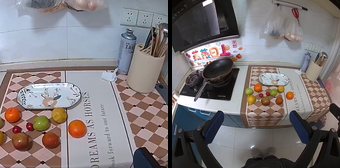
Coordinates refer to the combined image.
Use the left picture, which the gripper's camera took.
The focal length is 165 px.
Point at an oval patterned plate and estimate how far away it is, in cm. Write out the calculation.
Location: (25, 91)
Edge pixels: (17, 97), (81, 94)
Apparent size = √((81 - 17)² + (97 - 94)²) = 64 px
Physical size ≈ 28.3 cm
Distance from the camera = focal length × physical size / apparent size = 165 × 28.3 / 64 = 73.0 cm
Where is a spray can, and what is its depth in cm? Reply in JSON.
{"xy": [126, 52], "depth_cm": 74.8}
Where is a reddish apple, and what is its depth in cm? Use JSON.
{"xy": [20, 141], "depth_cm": 51.6}
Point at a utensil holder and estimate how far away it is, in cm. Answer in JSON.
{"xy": [145, 70], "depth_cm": 65.4}
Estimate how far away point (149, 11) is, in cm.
65.6
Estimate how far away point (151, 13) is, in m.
0.662
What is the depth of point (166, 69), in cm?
80.6
